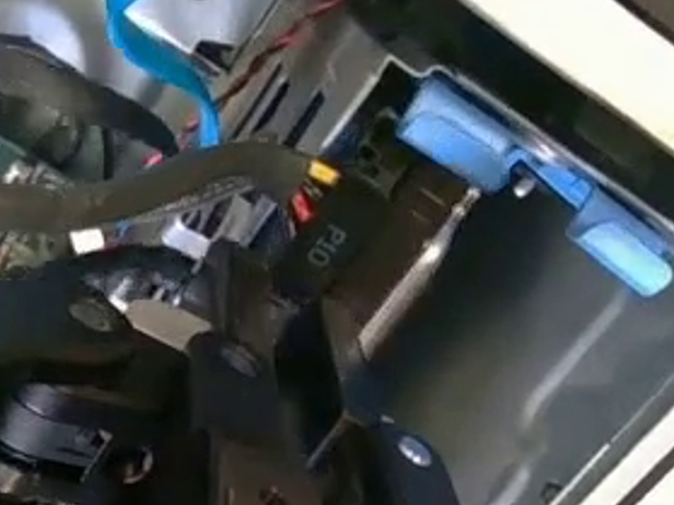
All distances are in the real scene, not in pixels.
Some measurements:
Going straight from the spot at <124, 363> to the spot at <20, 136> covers 195 millimeters.
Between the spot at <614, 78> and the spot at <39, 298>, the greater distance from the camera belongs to the spot at <614, 78>.
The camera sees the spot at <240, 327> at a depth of 132 millimeters.
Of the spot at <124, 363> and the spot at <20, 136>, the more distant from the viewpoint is the spot at <20, 136>.
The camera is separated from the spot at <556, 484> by 172 millimeters.
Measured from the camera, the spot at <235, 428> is 101 millimeters away.
